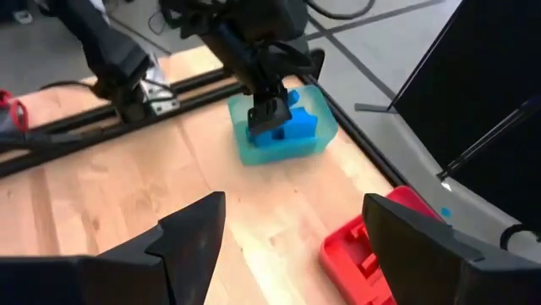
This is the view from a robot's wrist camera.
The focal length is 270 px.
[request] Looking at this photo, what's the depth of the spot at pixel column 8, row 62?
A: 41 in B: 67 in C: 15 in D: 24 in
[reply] B
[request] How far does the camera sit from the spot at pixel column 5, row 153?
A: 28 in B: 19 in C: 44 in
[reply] B
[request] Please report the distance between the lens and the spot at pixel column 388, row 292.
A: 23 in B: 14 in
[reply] B
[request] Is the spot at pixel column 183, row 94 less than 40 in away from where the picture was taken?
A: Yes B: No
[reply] A
